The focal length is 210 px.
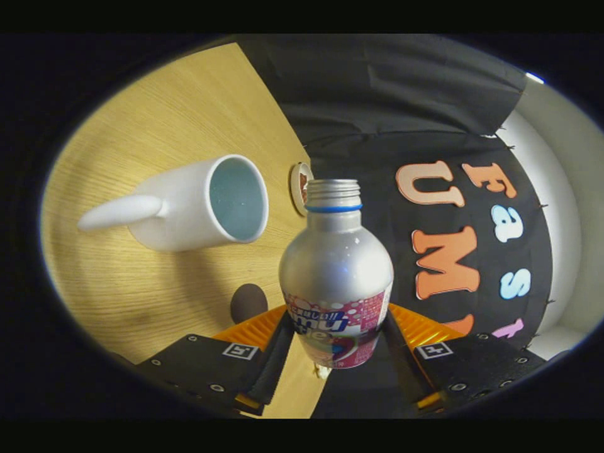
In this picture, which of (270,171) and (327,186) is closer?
(327,186)

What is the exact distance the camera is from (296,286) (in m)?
0.098

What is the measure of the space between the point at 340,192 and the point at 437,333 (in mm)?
102

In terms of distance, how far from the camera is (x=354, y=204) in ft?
0.317

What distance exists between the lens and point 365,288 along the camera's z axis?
90 millimetres

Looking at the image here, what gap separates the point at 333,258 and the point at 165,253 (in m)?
0.158

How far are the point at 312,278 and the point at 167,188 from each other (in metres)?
0.115

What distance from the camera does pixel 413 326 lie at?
92 mm

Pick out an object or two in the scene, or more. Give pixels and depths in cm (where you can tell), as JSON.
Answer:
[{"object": "coaster", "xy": [301, 188]}, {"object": "bottle", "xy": [335, 277], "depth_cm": 8.9}, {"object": "white cup", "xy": [202, 204], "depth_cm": 11.1}]

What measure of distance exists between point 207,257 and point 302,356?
16.17 inches

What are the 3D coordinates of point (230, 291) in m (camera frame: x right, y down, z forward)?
(-0.095, 0.094, 0.243)

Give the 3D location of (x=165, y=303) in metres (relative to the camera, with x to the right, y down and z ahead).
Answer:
(-0.126, 0.075, 0.141)

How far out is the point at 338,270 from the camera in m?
0.090

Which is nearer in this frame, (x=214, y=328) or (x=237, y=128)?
(x=214, y=328)

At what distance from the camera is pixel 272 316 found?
0.123m

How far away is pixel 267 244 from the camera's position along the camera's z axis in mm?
376

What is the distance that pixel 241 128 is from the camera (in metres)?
0.317

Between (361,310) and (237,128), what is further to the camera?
(237,128)
